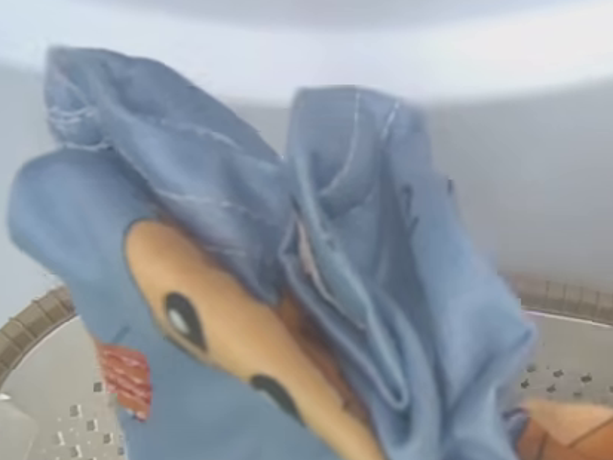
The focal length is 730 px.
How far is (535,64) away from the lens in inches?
7.06

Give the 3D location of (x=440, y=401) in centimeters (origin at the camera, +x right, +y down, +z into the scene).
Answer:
(1.4, 1.8, 7.5)

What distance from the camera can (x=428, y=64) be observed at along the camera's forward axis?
188 mm

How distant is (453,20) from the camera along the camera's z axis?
0.183 meters

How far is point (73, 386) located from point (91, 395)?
0.49 inches

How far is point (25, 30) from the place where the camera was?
7.75 inches

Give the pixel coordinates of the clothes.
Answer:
(392,290)

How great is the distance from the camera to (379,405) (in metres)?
0.078

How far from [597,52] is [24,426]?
0.231 meters

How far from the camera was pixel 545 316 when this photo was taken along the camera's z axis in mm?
258

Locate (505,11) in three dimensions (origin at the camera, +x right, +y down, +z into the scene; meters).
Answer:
(0.049, -0.054, 0.178)

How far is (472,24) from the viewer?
0.182 meters

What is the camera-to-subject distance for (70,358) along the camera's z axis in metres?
0.280
